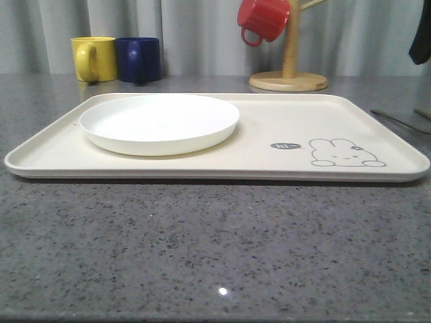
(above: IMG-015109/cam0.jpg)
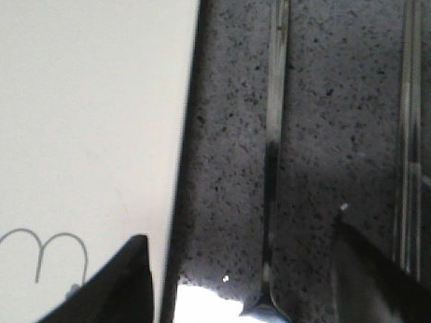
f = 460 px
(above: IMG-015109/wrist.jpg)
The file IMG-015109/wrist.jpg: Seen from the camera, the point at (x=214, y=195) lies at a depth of 21.3 centimetres.
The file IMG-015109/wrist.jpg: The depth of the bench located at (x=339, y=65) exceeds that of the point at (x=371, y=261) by 11.8 centimetres.
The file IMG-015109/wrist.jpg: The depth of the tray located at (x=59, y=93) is 22.8 centimetres.
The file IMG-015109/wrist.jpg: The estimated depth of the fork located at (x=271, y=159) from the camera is 21.0 centimetres.
